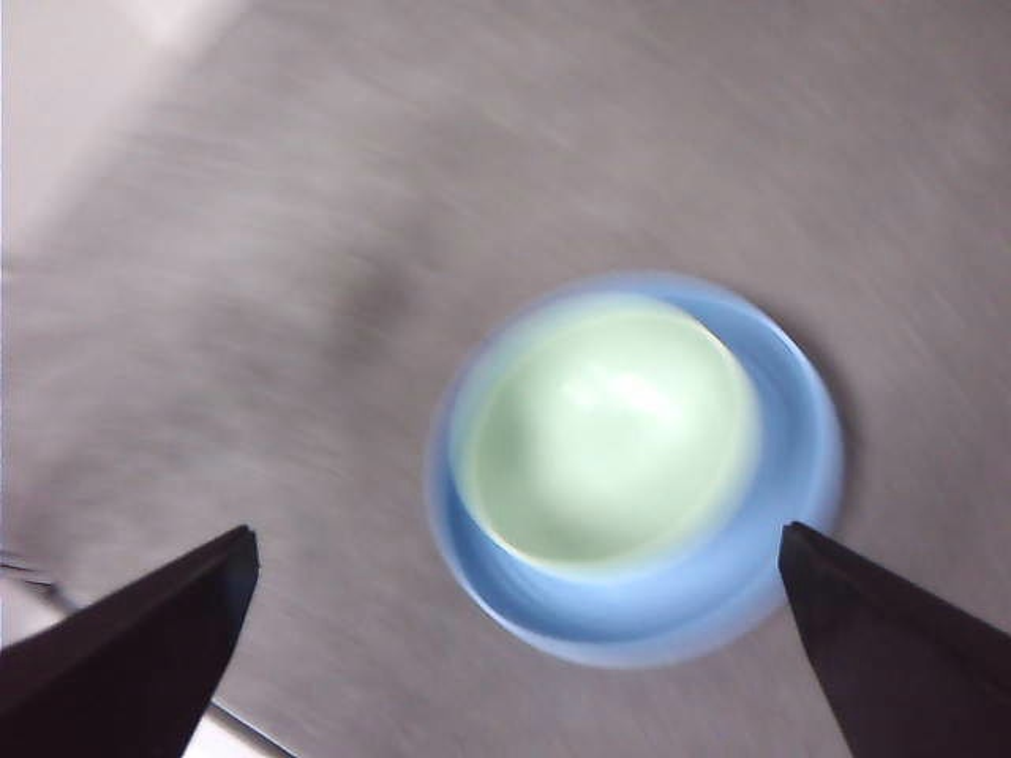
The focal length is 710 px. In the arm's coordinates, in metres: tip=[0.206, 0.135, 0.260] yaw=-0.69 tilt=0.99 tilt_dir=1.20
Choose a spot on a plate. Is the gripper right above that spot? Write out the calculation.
Plate: pixel (711, 564)
Spot straight below the gripper: (755, 704)
Error right in the picture ≈ -0.009 m
Error up in the picture ≈ 0.060 m
Picture right, in the arm's axes = (cos(yaw), sin(yaw)) = (cos(-0.69), sin(-0.69)) = (0.771, -0.637)
Picture up, in the arm's axes = (-sin(yaw), cos(yaw)) = (0.637, 0.771)
Move = error right × picture right + error up × picture up = -0.009 × (0.771, -0.637) + 0.060 × (0.637, 0.771) = (0.031, 0.052) m
Goal = tip + move = (0.206, 0.135) + (0.031, 0.052) = (0.237, 0.187) m
Length of the move = √(0.031² + 0.052²) = 0.061 m
Lined up (within 0.02 m)? 0.061 ≥ 0.02, so no
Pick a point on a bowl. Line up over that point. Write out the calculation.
Bowl: pixel (608, 435)
Spot straight below the gripper: (755, 704)
Error right in the picture ≈ -0.053 m
Error up in the picture ≈ 0.133 m
Picture right, in the arm's axes = (cos(yaw), sin(yaw)) = (cos(-0.69), sin(-0.69)) = (0.771, -0.637)
Picture up, in the arm's axes = (-sin(yaw), cos(yaw)) = (0.637, 0.771)
Move = error right × picture right + error up × picture up = -0.053 × (0.771, -0.637) + 0.133 × (0.637, 0.771) = (0.044, 0.136) m
Goal = tip + move = (0.206, 0.135) + (0.044, 0.136) = (0.250, 0.271) m
Length of the move = √(0.044² + 0.136²) = 0.143 m
Lined up before the move (within 0.02 m)? 0.143 ≥ 0.02, so no
